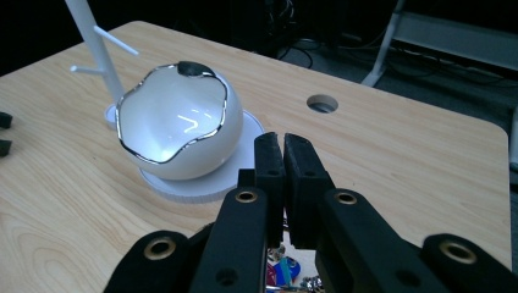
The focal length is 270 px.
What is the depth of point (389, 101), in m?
0.425
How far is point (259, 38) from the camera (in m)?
1.660
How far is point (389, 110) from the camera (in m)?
0.411
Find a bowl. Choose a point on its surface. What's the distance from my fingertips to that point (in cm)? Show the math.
Where the fingertips would meet: pixel (279, 161), depth: about 11.2 cm
Bowl: pixel (178, 112), depth: about 34.1 cm
Forward = object depth - fingertip depth = 34.1 - 11.2 = 22.9 cm
Right of the fingertips: about -11.1 cm
Down from the fingertips: about -4.9 cm
Straight-line distance = sqrt(forward^2 + right^2 + down^2) = sqrt(22.9^2 + (-11.1)^2 + (-4.9)^2) = 25.9 cm
